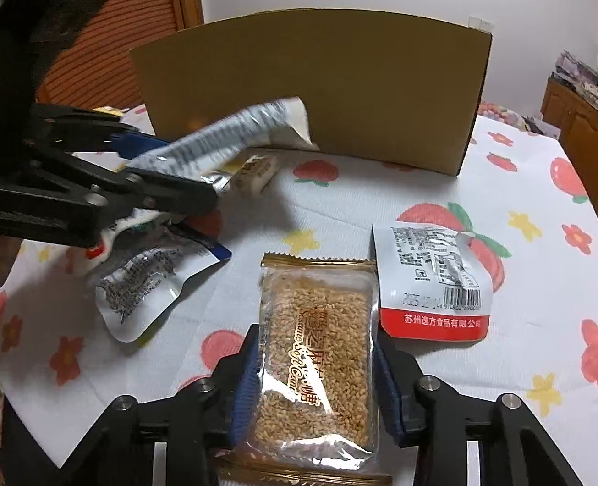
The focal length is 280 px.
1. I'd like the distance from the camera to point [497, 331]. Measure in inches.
~4.4 inches
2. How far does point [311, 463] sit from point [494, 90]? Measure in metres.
~2.240 metres
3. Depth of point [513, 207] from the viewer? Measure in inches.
~6.8 inches
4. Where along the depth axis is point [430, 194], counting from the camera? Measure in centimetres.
~18.6 centimetres
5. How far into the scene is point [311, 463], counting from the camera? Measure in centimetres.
~7.0 centimetres
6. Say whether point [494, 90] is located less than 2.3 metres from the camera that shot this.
yes
